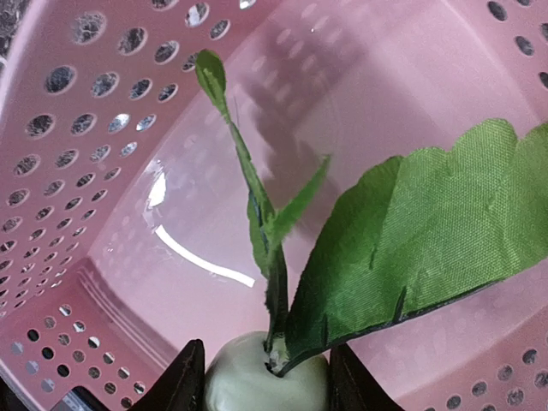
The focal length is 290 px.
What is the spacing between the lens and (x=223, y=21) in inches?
3.26

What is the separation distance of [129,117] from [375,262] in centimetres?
8.9

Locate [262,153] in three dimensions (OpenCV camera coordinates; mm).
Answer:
(-1, -21, 117)

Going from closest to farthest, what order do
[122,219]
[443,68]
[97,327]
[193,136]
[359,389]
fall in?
[359,389], [443,68], [193,136], [122,219], [97,327]

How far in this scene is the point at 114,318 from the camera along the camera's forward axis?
176mm

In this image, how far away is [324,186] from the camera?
11.4 cm

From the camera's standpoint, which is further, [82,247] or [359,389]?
[82,247]

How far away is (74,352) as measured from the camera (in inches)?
5.80

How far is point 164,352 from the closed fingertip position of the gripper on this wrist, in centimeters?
11.4

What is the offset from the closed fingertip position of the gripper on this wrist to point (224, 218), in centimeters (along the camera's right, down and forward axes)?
(-1.9, -4.6, 3.6)

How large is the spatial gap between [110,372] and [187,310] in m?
0.08

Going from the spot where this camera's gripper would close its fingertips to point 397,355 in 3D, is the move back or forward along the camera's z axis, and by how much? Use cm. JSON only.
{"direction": "forward", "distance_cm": 3.3}

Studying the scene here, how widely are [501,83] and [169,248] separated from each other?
16.9cm

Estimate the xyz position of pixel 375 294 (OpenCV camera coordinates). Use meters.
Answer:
(0.026, 0.021, 0.064)

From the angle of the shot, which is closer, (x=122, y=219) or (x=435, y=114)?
(x=435, y=114)

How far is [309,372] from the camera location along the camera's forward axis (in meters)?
0.08

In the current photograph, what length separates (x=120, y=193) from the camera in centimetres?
13.5

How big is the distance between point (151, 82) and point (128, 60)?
1.6cm

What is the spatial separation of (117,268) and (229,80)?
0.407 feet

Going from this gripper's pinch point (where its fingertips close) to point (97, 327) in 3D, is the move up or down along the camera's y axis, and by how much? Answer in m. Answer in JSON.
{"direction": "down", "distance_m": 0.033}

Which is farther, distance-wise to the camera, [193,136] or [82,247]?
[82,247]

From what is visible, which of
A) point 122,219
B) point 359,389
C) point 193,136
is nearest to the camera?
point 359,389

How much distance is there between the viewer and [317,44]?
0.323 ft

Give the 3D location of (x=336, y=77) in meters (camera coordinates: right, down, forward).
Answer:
(0.026, -0.048, 0.100)

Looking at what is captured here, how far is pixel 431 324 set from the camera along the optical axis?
0.384 ft

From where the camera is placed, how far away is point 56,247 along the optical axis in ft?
0.39

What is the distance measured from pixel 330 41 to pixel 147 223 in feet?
0.39
